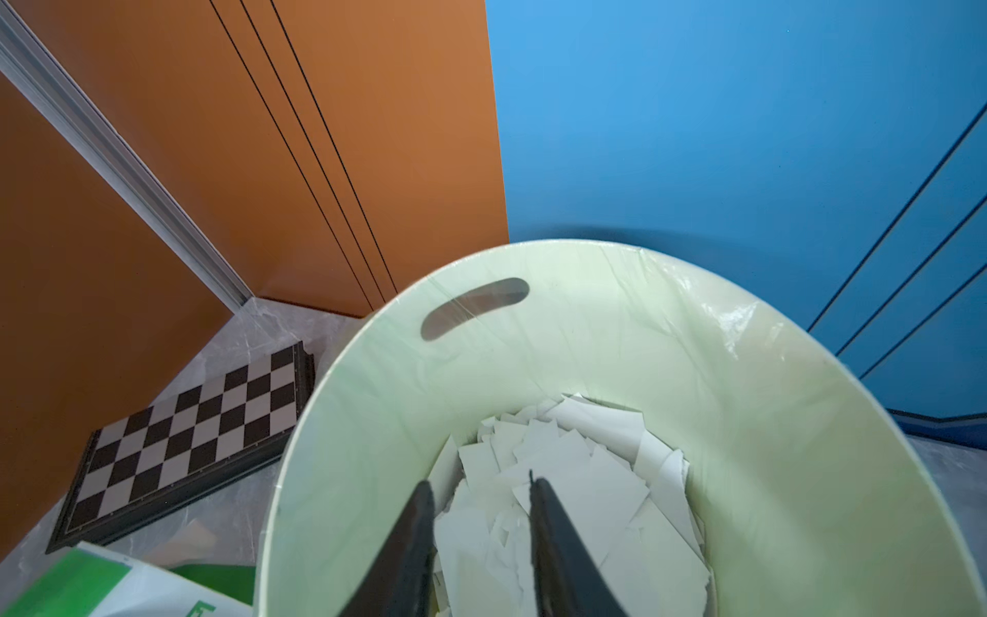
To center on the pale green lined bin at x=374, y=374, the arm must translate left.
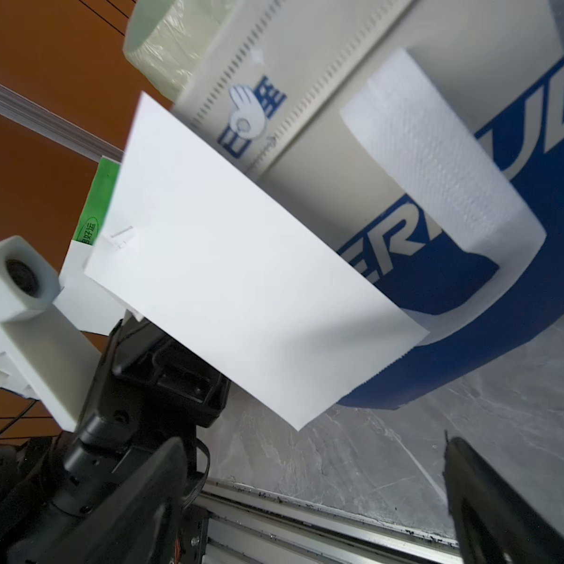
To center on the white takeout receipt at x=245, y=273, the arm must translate left.
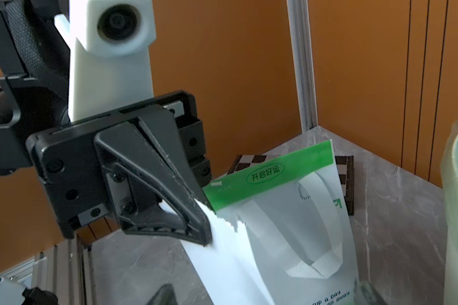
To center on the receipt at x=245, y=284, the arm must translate left.
